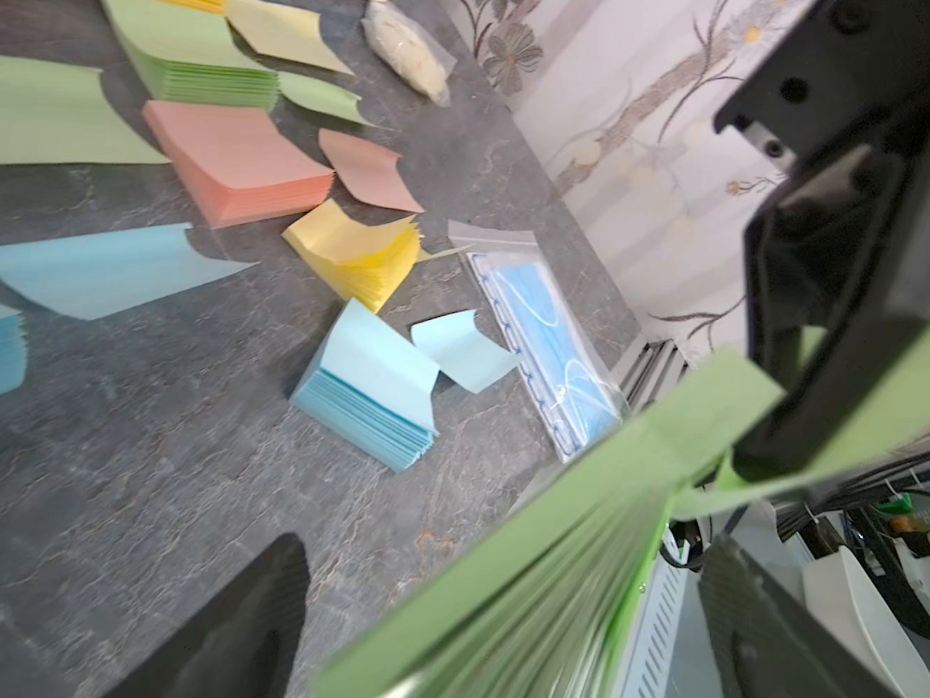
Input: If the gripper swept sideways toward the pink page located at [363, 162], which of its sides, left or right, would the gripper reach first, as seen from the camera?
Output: Right
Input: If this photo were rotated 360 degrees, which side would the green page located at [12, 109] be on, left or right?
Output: Left
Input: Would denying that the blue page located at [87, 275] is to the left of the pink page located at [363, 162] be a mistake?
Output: Yes
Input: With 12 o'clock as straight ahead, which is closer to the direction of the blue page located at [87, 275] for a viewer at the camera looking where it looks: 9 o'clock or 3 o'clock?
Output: 9 o'clock
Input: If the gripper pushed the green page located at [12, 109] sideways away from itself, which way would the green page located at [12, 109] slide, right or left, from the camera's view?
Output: Left
